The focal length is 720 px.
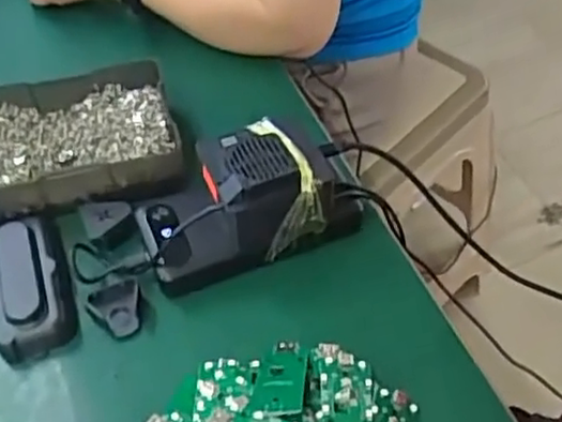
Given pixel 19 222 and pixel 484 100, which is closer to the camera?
pixel 19 222

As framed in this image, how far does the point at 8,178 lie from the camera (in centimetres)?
56.5

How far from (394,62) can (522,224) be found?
0.71 meters

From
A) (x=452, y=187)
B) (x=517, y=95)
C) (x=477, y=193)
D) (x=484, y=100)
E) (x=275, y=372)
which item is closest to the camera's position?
(x=275, y=372)

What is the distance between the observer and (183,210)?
52.7 centimetres

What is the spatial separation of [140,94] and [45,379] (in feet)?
0.81

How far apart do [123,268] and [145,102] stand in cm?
15.5

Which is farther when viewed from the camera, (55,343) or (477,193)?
(477,193)

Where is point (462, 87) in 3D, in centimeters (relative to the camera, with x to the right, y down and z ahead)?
(24.7, -16.8, 97.3)

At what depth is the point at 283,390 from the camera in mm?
437

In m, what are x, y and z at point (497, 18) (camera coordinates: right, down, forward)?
(0.525, -0.467, 1.742)

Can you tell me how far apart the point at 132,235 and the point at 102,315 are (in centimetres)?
7.0

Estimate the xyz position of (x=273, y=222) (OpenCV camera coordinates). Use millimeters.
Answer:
(-5, 8, 485)

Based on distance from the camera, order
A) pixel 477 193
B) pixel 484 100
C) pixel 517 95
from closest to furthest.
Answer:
pixel 484 100, pixel 477 193, pixel 517 95

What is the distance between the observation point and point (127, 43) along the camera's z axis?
72.4 cm

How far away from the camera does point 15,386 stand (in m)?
0.47

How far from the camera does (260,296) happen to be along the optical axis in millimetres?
518

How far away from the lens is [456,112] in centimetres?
95.0

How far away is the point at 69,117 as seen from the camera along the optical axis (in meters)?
0.60

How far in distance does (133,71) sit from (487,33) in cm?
126.1

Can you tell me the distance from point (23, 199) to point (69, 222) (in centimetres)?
3.8

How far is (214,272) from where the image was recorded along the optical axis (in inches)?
19.68

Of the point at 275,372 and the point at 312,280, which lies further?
the point at 312,280
